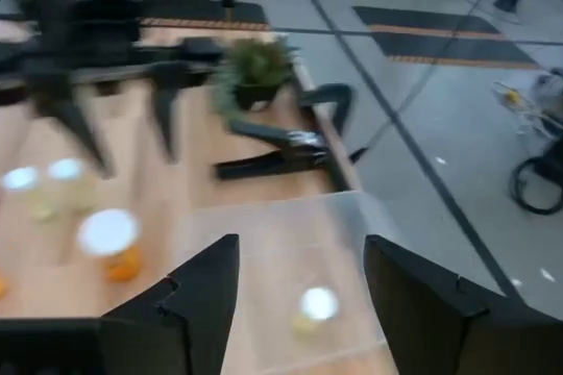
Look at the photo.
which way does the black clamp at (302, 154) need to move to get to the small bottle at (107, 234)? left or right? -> Left.
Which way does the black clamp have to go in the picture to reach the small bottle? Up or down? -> Down.
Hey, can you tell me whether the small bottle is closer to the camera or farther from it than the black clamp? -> Closer.
